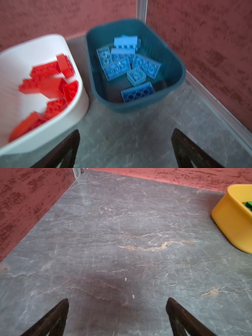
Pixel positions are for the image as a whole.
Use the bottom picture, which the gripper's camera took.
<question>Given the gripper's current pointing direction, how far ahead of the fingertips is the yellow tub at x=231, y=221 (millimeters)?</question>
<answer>The yellow tub at x=231, y=221 is 158 mm ahead.</answer>
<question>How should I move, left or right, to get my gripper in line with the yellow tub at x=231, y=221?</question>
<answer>From what I can see, right.</answer>
